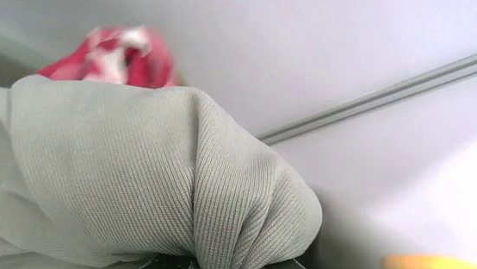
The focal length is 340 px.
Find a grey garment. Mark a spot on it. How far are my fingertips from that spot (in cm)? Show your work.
Where the fingertips would meet: at (227, 215), depth ~ 14.9 cm
Grey garment: at (83, 172), depth ~ 9.4 cm
Ahead = object depth - fingertip depth = 9.4 - 14.9 = -5.5 cm
Right of the fingertips ~ -3.9 cm
Down from the fingertips ~ -1.9 cm
Total distance = sqrt(ahead**2 + right**2 + down**2) = sqrt((-5.5)**2 + (-3.9)**2 + (-1.9)**2) = 7.0 cm
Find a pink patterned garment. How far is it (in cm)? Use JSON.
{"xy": [118, 54], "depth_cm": 32.1}
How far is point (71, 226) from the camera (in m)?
0.099
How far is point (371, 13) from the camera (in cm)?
53.3
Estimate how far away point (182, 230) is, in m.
0.088
